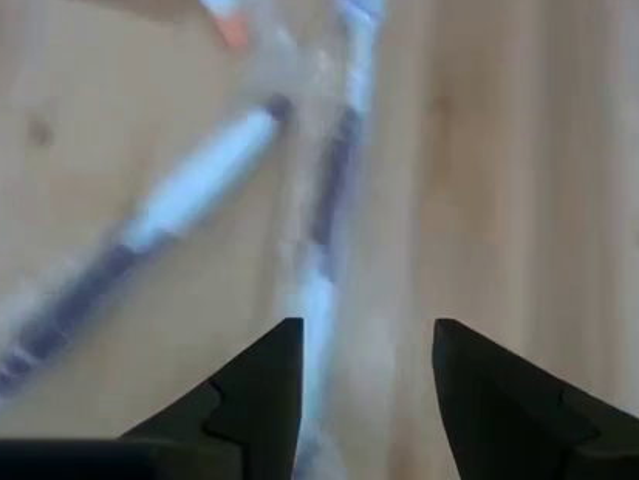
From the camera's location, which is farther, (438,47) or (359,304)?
(438,47)

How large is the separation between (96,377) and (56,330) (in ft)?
0.06

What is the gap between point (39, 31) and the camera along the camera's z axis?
0.528 feet

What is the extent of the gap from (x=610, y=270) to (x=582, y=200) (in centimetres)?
2.8

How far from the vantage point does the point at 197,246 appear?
15.3 cm

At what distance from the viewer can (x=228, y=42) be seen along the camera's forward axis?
17.2 centimetres

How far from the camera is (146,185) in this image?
155 millimetres

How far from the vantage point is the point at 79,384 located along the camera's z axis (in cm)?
13.7

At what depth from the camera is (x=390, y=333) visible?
159 mm

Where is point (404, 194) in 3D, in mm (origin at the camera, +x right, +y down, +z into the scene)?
(29, -16, 173)

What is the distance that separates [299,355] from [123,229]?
0.09 metres

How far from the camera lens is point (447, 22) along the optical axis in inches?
7.74

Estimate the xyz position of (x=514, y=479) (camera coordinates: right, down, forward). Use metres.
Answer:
(0.027, 0.034, 0.069)

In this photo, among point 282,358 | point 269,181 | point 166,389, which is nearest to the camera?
point 282,358

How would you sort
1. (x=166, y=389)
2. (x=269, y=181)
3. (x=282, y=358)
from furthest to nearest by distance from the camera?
1. (x=269, y=181)
2. (x=166, y=389)
3. (x=282, y=358)

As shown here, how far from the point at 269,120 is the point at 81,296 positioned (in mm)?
79

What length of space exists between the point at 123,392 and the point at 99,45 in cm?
11.0

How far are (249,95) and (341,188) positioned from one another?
4.4cm

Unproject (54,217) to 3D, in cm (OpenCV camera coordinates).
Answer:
(-7.8, -0.7, 14.7)

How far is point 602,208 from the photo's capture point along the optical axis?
0.19 m

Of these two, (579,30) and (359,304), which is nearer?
(359,304)

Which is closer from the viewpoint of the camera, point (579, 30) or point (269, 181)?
point (269, 181)

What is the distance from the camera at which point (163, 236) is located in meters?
0.15
